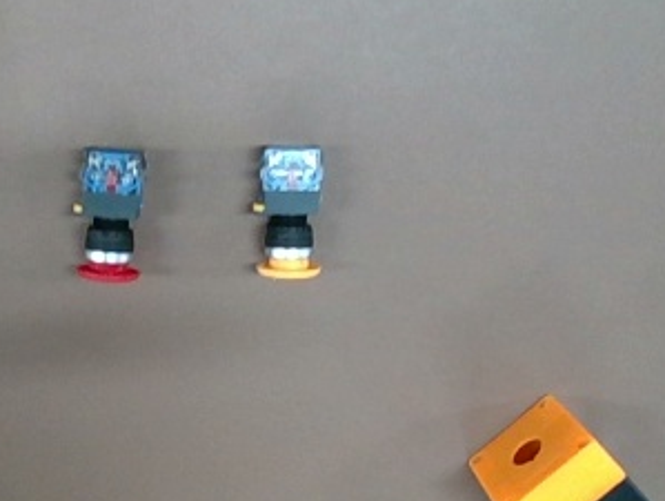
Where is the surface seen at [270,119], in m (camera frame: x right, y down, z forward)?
(-0.038, -0.078, 0.520)

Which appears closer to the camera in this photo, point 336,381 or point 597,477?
point 597,477

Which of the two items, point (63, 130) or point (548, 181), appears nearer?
point (63, 130)

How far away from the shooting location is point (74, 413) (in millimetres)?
542

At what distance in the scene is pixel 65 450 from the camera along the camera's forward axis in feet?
1.794

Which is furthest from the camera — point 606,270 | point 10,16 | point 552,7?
point 606,270

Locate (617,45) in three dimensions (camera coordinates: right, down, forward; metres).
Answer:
(0.168, -0.121, 0.538)

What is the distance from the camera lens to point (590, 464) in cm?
51.3

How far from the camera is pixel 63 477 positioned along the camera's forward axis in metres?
0.550

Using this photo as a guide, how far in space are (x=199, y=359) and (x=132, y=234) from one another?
9.6 cm

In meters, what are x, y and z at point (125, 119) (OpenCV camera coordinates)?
(-0.123, -0.078, 0.509)

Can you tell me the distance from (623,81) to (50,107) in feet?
1.127

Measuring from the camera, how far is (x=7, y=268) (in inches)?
20.36

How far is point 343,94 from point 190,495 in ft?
0.918

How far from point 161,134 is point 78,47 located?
0.222ft

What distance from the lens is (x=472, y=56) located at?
52.7cm

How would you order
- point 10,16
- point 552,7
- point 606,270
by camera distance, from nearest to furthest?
point 10,16, point 552,7, point 606,270

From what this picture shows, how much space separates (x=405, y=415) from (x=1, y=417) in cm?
26.6

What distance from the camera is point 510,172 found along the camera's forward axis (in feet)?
1.792

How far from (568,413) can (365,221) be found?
0.577 ft

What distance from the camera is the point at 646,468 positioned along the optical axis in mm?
605

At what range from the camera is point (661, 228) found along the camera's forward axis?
56.7 centimetres

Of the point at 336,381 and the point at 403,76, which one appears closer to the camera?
the point at 403,76
